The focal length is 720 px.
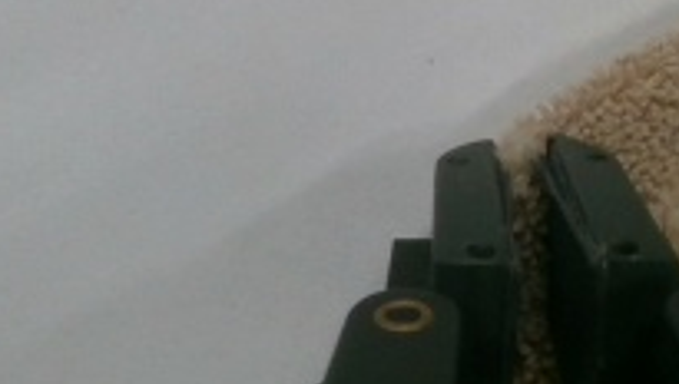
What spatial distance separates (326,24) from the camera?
5.11 inches

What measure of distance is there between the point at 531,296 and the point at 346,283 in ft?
0.106

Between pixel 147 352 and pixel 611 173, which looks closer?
pixel 611 173

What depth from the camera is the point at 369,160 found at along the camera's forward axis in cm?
12.0

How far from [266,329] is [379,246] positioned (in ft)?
0.068

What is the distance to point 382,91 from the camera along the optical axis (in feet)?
0.409

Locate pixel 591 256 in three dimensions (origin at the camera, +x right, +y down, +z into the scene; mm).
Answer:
(26, 7, 71)

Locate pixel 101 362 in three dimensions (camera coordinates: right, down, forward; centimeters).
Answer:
(-3.3, 2.4, 10.9)

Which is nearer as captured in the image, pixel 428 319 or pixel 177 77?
pixel 428 319

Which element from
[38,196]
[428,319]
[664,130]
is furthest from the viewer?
[38,196]

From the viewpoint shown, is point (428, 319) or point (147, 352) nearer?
point (428, 319)

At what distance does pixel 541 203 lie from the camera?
93 millimetres

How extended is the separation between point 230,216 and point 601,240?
63 millimetres

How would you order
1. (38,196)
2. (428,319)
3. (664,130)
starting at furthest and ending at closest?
(38,196) → (664,130) → (428,319)

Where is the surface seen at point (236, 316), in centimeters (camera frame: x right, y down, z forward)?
(-1.5, 1.8, 11.1)

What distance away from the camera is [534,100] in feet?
0.406

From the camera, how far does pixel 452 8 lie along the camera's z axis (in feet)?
0.430

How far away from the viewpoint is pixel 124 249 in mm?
115

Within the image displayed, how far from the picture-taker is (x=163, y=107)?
0.124 meters

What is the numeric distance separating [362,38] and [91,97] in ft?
0.152

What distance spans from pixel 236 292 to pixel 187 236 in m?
0.012

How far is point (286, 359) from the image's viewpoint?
0.108 m

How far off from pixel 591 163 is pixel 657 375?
29mm
